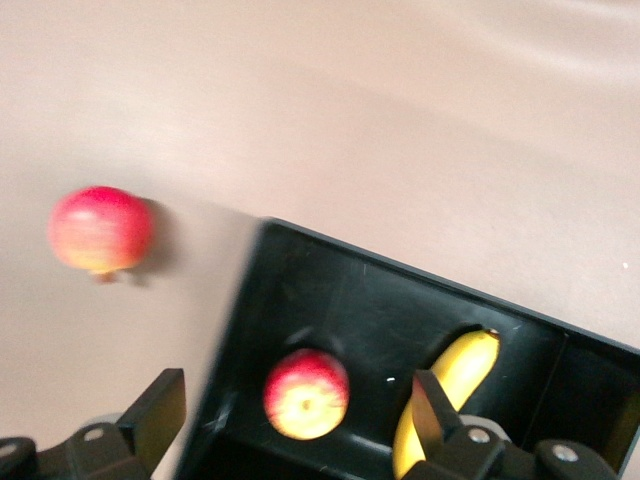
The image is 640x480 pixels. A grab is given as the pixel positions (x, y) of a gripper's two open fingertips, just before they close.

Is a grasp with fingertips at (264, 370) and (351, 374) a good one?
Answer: Yes

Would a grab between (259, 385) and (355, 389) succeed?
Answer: Yes

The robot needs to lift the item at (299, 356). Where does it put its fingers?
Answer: [[259, 377], [355, 394]]

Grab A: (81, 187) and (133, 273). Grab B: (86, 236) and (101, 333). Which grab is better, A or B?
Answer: A

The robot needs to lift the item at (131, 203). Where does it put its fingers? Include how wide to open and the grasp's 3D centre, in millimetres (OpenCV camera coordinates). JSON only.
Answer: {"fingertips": [[103, 182], [113, 282]], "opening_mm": 90, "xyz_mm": [-193, -10, 346]}

